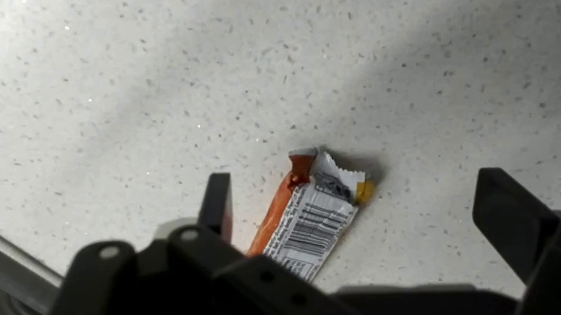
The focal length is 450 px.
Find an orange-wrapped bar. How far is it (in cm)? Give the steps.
Position in the image: (309, 224)
Endpoints: (274, 196), (347, 228)
Apparent size = sqrt((347 - 274)**2 + (228 - 196)**2) = 80 px
Actual size ~ 4.4 cm
Distance = focal length * actual size / apparent size = 450 * 4.4 / 80 = 24.8 cm
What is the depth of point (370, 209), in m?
0.26
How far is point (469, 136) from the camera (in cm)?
22.8
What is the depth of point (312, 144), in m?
0.24
